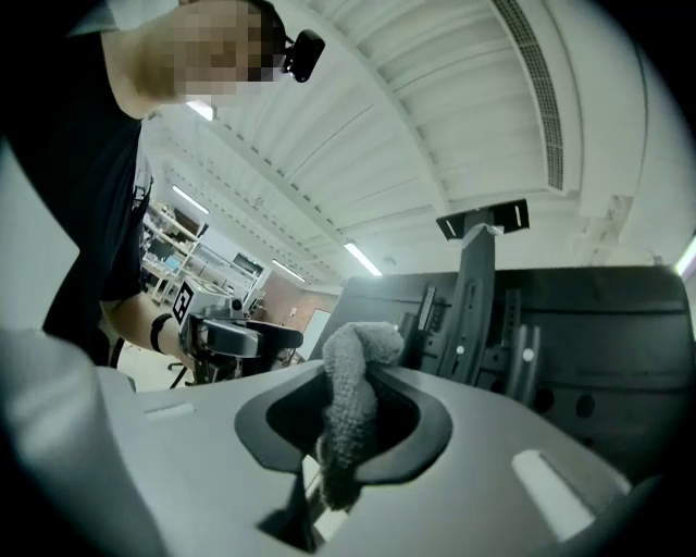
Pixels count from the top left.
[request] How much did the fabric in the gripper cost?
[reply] The photo can't show that.
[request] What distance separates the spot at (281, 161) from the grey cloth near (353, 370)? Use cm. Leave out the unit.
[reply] 245
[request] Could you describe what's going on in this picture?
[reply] A fisheye view shows a bunched piece of grey fabric at a dark-rimmed opening in a pale gripper. A person in a dark top stands on the left beside a handheld device, with a large black panel on the right. Behind them is a bright room with shelves, ceiling lights and a white ridged ceiling.
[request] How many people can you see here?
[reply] One
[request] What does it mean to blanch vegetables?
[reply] Boil them briefly, then cool them in ice water.
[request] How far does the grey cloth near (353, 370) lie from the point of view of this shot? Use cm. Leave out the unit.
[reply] 8
